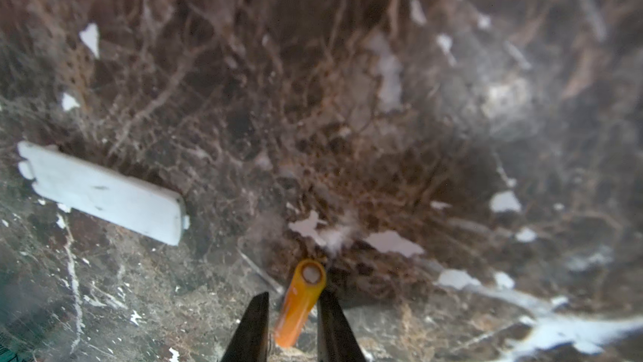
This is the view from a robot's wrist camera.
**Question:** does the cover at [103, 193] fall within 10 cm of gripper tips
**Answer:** Yes.

